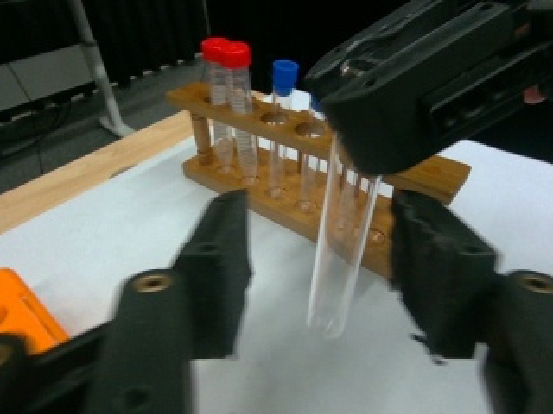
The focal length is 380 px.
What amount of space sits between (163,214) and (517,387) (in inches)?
11.87

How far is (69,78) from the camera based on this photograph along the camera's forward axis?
1552mm

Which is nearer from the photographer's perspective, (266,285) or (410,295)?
(410,295)

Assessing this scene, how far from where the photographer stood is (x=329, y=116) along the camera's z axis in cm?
8.5

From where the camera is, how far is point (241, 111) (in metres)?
0.28

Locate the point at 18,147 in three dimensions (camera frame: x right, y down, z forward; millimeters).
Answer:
(-1139, -263, 1676)

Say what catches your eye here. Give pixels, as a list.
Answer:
- uncapped clear tube (341, 250)

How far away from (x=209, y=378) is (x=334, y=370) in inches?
2.82

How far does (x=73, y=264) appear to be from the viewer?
0.944ft

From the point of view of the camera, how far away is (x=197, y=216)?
1.067 feet

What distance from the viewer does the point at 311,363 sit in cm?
21.9

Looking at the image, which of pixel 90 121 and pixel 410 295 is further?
pixel 90 121

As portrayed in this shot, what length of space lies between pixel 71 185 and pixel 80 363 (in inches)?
15.27

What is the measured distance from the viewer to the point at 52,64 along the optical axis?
147.8cm

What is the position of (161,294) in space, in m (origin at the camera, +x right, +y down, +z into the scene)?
(-0.021, 0.016, 0.069)

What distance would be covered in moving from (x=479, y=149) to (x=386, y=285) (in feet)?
0.72

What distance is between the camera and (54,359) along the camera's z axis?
0.06 m

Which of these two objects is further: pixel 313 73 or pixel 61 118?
pixel 61 118
